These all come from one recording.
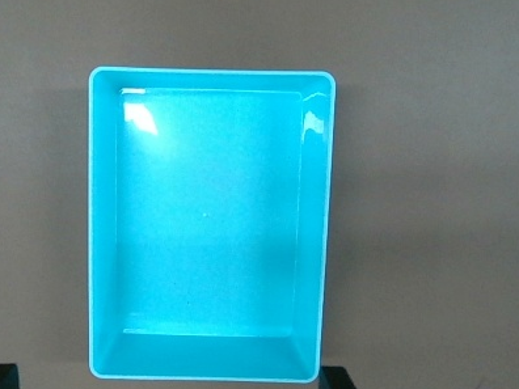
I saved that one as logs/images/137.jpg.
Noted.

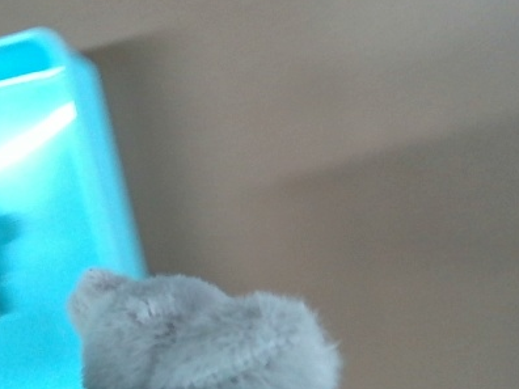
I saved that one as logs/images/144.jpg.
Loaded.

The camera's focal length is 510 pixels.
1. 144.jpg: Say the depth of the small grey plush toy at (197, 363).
11.4 centimeters
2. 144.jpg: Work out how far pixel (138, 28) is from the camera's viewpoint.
35.6 centimeters
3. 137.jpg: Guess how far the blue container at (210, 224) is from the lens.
61.3 centimeters
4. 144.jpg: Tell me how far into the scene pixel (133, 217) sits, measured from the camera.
38.2 centimeters
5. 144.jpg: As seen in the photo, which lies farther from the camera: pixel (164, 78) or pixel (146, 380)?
pixel (164, 78)
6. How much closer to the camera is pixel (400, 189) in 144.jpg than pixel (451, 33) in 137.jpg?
23.2 centimeters
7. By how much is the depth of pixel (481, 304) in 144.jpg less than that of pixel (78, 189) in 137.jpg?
17.5 centimeters
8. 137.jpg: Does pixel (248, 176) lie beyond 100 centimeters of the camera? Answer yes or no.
no
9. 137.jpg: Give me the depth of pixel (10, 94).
56.9 centimeters
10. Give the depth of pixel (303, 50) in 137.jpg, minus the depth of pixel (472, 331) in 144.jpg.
18.6 centimeters
